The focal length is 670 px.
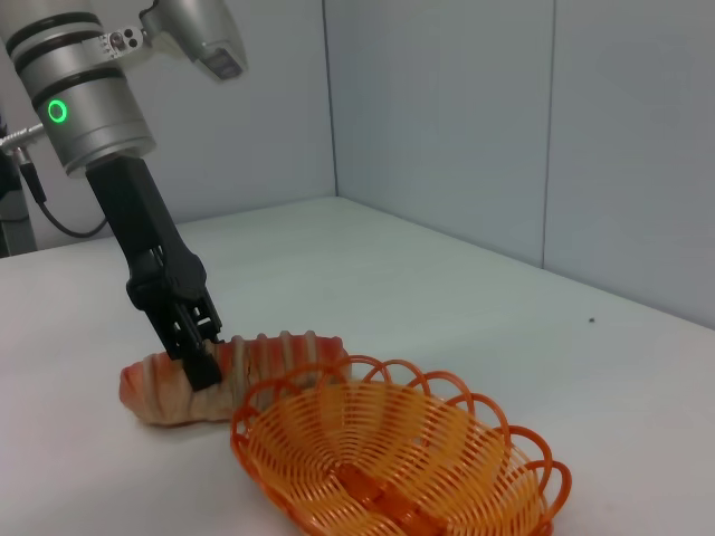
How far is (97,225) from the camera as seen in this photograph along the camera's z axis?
87.0 centimetres

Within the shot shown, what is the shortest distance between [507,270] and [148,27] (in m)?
0.43

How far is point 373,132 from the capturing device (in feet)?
2.95

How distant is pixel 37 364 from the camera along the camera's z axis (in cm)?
53.0

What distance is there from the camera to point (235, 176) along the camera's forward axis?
3.094 ft

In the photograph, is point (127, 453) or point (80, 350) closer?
point (127, 453)

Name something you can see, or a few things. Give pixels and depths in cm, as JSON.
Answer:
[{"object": "basket", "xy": [391, 470], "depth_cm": 35.8}, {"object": "bread", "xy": [158, 393], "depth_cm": 41.3}]

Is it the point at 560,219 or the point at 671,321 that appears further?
the point at 560,219

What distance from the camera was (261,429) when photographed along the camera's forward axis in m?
0.36

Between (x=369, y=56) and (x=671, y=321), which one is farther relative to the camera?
(x=369, y=56)

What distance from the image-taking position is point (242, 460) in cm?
31.0

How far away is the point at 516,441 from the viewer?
1.291ft

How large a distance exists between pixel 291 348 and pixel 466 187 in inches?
15.02

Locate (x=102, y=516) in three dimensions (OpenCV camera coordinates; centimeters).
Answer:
(-13.7, 12.9, 35.6)

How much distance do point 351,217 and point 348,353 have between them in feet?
1.48

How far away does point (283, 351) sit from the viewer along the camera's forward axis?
439mm

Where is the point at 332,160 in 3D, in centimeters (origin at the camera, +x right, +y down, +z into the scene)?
(-4.9, -16.4, 101.1)

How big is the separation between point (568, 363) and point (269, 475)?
0.815 ft
